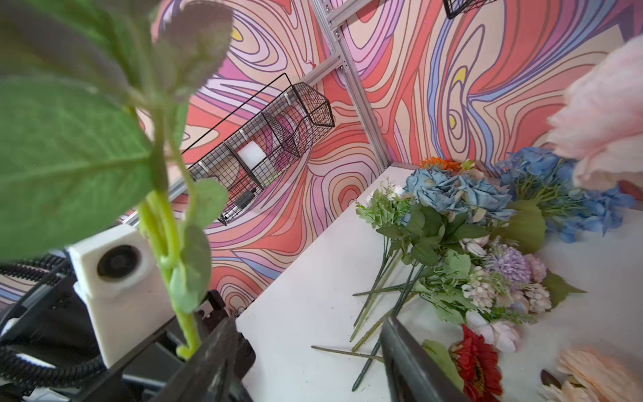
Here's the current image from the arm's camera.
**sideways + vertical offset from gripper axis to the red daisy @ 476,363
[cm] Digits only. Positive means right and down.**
[22.9, 23.1]

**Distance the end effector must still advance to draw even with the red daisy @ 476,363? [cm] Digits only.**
11.3

